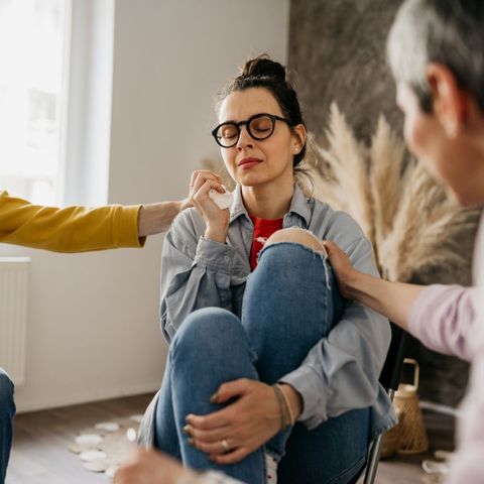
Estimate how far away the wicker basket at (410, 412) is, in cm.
286.9
